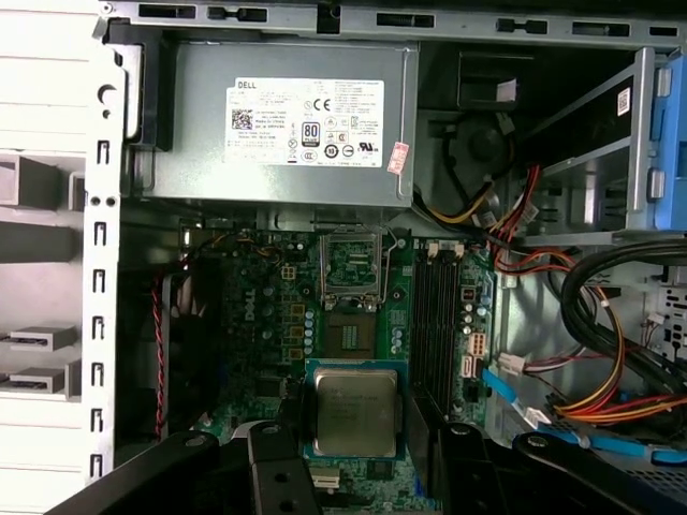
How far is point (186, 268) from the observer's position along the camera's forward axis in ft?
0.887

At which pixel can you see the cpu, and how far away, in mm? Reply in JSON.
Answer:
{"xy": [354, 410], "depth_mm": 156}

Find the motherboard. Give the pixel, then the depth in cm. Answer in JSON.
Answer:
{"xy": [269, 321], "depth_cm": 35.5}

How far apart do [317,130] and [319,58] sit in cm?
3.5

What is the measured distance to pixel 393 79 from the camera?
208 millimetres

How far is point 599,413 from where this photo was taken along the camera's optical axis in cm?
30.2

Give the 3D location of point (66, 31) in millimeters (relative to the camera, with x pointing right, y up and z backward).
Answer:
(-239, 204, -366)

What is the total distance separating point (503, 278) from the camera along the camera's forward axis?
0.358 metres

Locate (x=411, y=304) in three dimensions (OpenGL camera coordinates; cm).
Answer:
(5.8, -3.2, -35.2)

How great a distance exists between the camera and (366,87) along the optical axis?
0.208 metres

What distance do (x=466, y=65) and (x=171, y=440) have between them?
0.675 ft

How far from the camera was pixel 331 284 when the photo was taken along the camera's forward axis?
352 millimetres

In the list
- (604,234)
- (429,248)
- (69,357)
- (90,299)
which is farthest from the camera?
(69,357)

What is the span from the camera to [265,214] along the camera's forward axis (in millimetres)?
363

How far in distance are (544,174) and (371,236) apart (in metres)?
0.136

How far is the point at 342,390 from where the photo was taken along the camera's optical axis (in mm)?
157

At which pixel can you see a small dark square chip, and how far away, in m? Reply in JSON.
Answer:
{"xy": [350, 339], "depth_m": 0.354}

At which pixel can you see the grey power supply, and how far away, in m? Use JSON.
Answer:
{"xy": [289, 117], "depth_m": 0.209}

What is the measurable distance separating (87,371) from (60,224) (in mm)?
224

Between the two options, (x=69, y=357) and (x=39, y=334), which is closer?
(x=39, y=334)

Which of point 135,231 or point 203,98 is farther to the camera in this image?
point 135,231
